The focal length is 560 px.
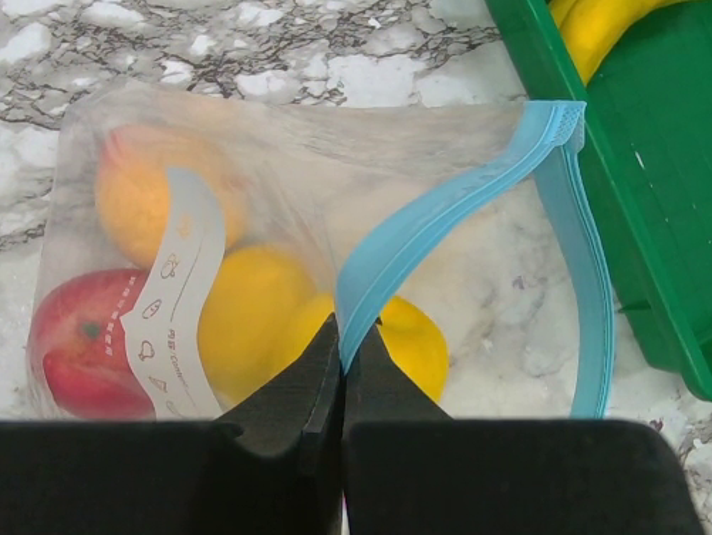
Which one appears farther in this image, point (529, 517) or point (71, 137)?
point (71, 137)

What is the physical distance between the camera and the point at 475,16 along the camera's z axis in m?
0.376

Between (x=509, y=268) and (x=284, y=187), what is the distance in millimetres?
154

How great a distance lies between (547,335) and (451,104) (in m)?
0.166

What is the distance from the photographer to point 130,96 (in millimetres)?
337

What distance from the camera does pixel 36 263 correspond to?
1.055 feet

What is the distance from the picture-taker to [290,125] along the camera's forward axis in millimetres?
349

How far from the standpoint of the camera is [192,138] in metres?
0.337

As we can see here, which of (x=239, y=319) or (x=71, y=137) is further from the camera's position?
(x=71, y=137)

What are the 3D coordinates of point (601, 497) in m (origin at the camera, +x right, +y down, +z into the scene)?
(0.014, 0.013, 0.030)

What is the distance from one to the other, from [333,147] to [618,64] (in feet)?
0.708

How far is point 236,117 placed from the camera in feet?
1.133

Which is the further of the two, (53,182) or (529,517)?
(53,182)

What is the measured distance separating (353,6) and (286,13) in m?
0.045

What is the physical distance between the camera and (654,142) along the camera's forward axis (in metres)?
0.384

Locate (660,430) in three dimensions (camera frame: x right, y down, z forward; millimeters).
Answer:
(206, 110, 368)

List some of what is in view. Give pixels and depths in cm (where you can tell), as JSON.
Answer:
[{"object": "light blue zipper", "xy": [464, 189]}, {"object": "clear zip-top bag", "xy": [286, 161]}, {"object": "pale orange fruit", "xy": [147, 189], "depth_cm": 28.0}]

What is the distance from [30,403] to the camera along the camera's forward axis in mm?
315
